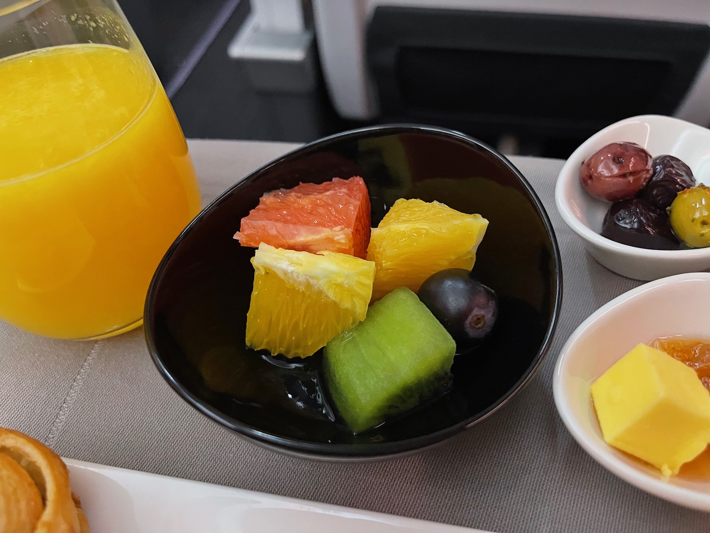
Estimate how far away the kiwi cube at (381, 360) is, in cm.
15.0
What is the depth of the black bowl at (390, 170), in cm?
16.5
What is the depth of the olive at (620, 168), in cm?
20.5
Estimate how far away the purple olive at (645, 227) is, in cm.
19.6
